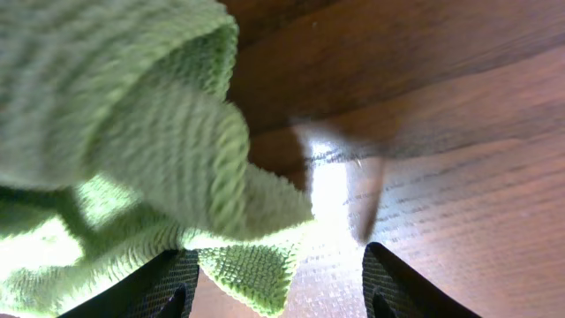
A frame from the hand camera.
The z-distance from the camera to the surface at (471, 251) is 9.9 cm.
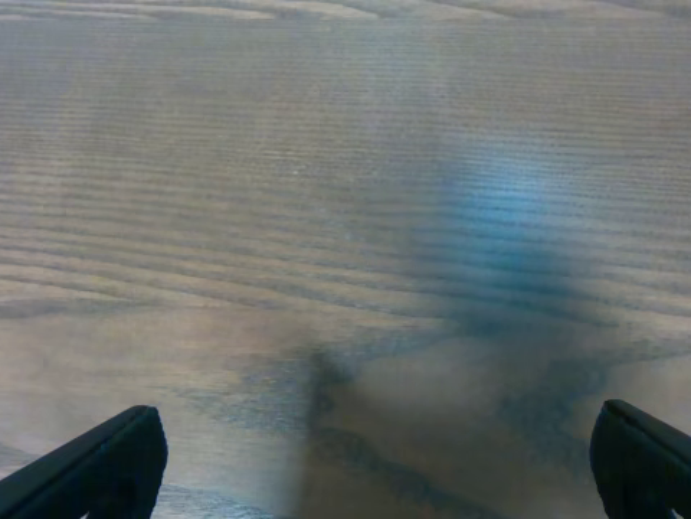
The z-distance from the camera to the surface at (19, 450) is 18.2 cm.
